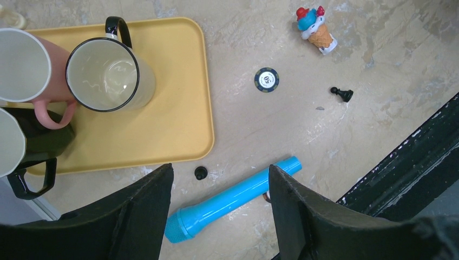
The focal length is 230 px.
1. Horizontally speaking, is the mug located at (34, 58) between the blue microphone-like tube and the right edge of the image?
1) yes 2) no
2
2. Left or right: which direction should I push the mug to close its gap with the photo's centre line?
1) left 2) right
2
